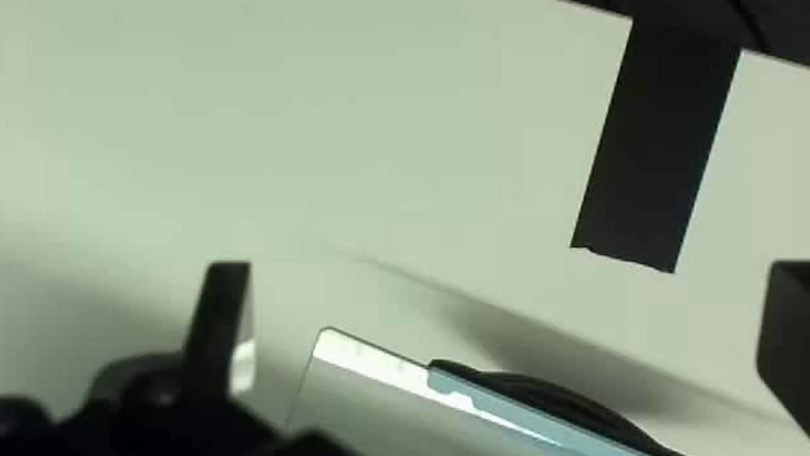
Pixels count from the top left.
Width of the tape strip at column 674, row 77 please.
approximately 50 mm
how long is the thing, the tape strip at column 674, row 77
approximately 112 mm
